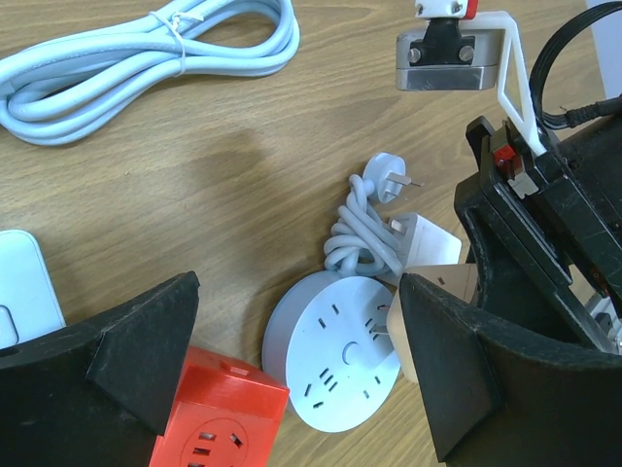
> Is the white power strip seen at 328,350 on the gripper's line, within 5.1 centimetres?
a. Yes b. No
b
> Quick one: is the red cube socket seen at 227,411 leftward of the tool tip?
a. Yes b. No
a
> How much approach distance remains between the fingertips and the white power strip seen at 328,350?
0.5 inches
